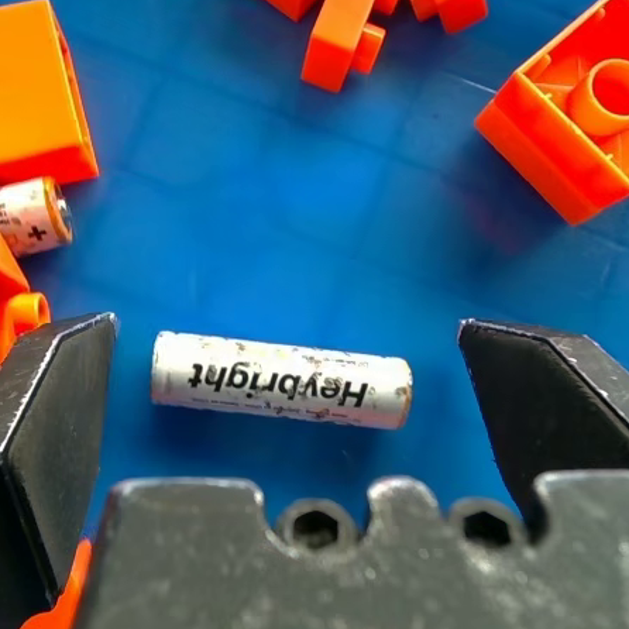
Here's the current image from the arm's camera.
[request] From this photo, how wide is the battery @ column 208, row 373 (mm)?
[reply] Roughly 13 mm.
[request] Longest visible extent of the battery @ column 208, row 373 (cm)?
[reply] Roughly 4.9 cm.
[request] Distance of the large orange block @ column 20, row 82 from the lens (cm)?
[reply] Roughly 11.2 cm.
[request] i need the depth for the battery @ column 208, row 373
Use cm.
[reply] Roughly 10.5 cm.
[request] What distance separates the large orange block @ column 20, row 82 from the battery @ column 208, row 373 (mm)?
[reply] Roughly 71 mm.
